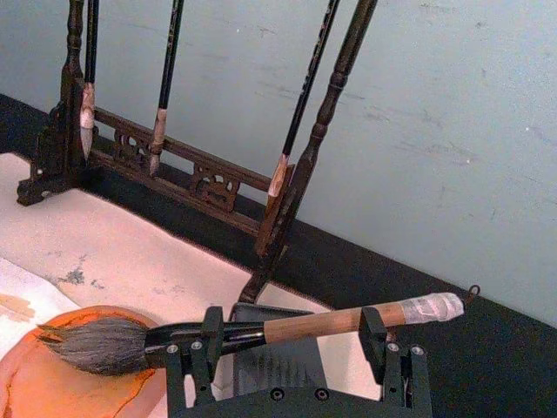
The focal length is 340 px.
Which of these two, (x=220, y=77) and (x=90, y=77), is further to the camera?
(x=220, y=77)

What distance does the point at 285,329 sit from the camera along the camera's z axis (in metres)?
0.19

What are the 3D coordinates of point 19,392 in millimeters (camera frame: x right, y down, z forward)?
(-146, 104, 194)

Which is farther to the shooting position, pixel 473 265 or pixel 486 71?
pixel 473 265

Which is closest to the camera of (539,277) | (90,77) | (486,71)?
(90,77)

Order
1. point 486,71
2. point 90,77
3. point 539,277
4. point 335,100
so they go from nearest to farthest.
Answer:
point 335,100
point 90,77
point 486,71
point 539,277

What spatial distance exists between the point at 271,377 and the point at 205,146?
36.9 centimetres

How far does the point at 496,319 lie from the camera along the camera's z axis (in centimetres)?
40.6

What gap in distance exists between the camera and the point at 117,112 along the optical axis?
53.3 centimetres

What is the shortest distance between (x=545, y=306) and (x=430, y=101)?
0.973ft

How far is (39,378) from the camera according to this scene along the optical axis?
0.20m

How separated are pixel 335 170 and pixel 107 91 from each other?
370 mm

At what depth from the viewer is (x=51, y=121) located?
341mm

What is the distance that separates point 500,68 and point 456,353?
29.6cm

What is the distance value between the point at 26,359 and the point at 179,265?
0.14m

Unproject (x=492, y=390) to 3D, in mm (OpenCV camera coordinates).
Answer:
(196, 165, 309)

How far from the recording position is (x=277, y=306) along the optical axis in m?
0.32

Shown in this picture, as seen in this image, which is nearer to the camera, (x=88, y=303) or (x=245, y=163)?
(x=88, y=303)

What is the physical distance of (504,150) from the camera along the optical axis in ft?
1.25

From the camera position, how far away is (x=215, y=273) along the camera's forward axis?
0.34 metres

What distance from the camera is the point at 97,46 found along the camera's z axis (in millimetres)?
502

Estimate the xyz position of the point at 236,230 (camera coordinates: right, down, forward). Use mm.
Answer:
(-48, 25, 412)

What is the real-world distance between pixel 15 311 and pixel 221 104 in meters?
0.33
